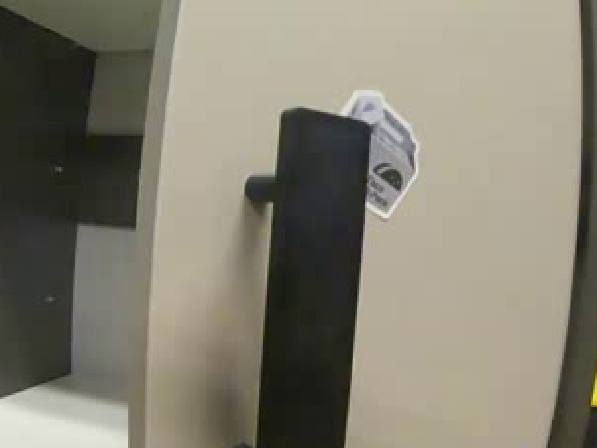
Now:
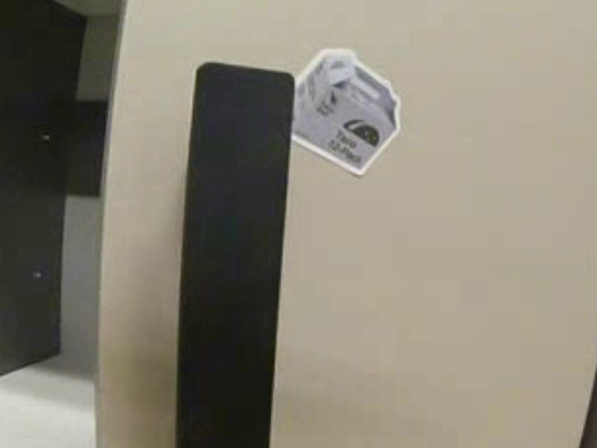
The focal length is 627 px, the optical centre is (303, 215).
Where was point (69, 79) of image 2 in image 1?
[81, 113]
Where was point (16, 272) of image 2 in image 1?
[29, 296]
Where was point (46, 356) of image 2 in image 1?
[57, 376]
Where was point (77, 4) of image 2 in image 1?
[89, 42]
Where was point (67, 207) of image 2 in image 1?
[79, 235]
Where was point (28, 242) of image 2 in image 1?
[40, 268]
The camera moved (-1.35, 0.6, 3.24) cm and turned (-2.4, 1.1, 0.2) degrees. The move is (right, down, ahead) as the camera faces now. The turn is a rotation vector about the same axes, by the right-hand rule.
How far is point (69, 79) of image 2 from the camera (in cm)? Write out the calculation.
In image 1: (81, 113)
Lens distortion: too large to triangulate
Depth ~ 63.5 cm
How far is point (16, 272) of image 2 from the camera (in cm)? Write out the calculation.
In image 1: (29, 296)
Lens distortion: too large to triangulate
Depth ~ 57.6 cm
